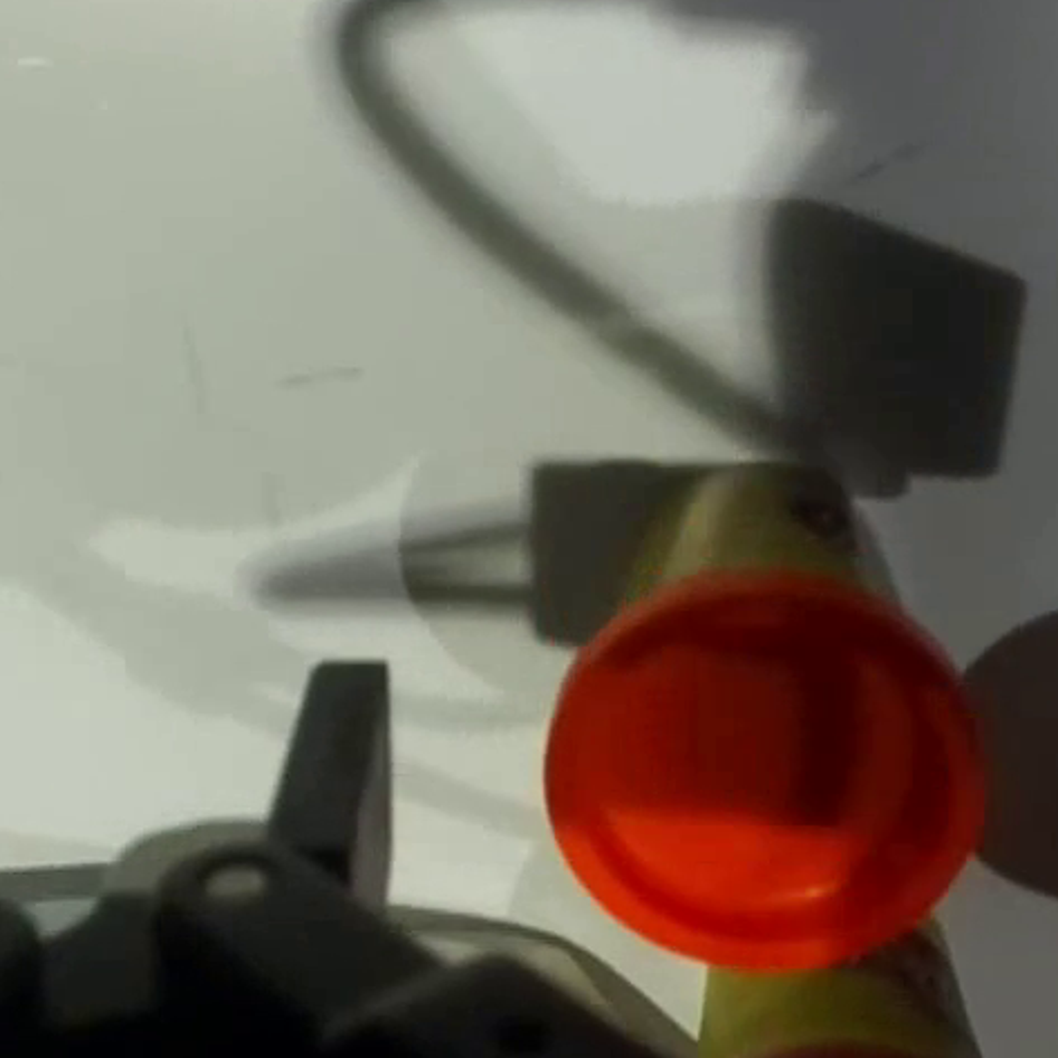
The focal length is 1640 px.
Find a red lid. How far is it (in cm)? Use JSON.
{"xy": [761, 728], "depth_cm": 19.1}
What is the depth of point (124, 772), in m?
0.269
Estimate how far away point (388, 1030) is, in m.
0.092
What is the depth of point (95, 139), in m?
0.226
